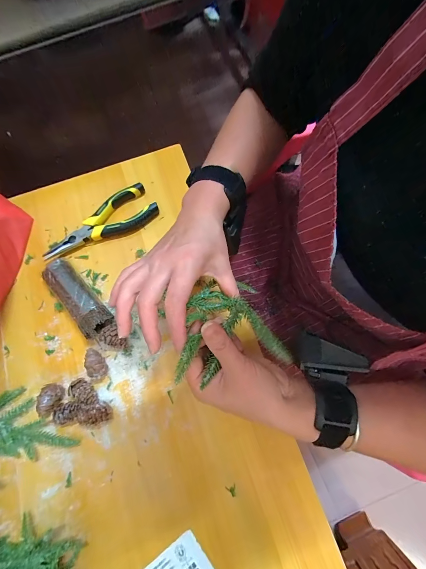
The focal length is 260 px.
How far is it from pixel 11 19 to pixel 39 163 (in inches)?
11.61

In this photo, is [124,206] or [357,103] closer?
[357,103]

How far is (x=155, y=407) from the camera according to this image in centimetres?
29.0

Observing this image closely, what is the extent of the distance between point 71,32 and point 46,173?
32.5cm

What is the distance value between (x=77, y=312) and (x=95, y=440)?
5.66 inches

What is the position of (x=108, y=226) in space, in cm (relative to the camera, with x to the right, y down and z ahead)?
(-13.8, -7.6, 34.0)

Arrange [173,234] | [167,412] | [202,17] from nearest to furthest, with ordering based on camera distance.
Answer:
1. [173,234]
2. [167,412]
3. [202,17]

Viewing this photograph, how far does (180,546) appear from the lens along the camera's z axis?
0.256m

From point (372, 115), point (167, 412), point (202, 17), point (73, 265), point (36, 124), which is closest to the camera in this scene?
point (372, 115)

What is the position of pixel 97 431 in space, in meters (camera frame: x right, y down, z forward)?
(-0.130, 0.164, 0.287)

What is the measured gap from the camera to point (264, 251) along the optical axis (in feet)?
1.278

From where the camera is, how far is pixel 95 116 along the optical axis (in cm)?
55.9

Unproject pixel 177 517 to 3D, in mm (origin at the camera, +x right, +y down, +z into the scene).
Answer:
(-36, 237, 262)

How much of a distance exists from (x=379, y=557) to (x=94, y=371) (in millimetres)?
705

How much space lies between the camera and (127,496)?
268 mm

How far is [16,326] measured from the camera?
32.9 cm

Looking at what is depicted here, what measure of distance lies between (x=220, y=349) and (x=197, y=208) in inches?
5.76

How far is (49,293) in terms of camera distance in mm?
334

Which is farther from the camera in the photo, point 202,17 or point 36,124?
point 36,124

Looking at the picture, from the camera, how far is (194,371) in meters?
0.229

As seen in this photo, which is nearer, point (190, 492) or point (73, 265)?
point (190, 492)

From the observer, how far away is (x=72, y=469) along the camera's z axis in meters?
0.278

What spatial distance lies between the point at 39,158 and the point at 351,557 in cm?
112.4
